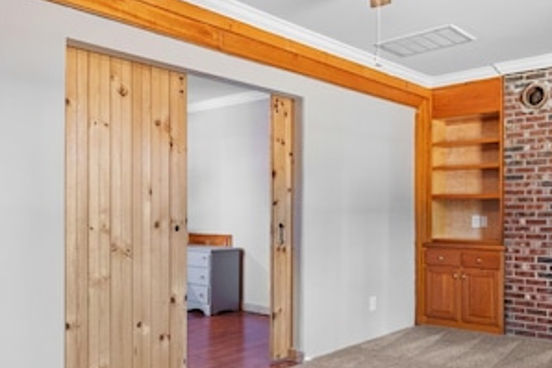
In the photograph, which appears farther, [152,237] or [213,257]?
[213,257]

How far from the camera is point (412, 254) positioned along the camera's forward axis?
5.62 meters

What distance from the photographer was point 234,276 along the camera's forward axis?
688 cm

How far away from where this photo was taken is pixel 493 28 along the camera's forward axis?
14.0ft

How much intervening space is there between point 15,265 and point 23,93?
85cm

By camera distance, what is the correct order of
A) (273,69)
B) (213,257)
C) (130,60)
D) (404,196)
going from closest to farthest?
(130,60) → (273,69) → (404,196) → (213,257)

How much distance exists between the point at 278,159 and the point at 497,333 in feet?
8.64

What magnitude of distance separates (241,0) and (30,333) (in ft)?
7.98

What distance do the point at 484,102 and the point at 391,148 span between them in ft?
3.40

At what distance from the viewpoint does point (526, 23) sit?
411 cm

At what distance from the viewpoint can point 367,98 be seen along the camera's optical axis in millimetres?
5197

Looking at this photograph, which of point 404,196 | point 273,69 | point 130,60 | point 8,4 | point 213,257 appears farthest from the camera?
point 213,257

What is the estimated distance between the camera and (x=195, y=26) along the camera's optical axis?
3820mm

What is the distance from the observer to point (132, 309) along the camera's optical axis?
356cm

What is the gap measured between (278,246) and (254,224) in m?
2.38

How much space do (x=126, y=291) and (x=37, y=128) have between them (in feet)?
3.50

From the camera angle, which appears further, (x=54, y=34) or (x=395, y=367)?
(x=395, y=367)

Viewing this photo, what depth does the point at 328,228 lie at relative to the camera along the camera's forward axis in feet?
15.5

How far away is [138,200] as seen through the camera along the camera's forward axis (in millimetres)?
3641

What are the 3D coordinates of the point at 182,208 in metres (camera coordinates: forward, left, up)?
(3.88, 0.60, -0.18)

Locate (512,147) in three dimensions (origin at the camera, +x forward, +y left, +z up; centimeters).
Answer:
(516, -227, 36)

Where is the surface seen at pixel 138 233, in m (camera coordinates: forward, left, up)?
(3.62, 0.83, -0.32)

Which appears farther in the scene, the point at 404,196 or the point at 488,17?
the point at 404,196
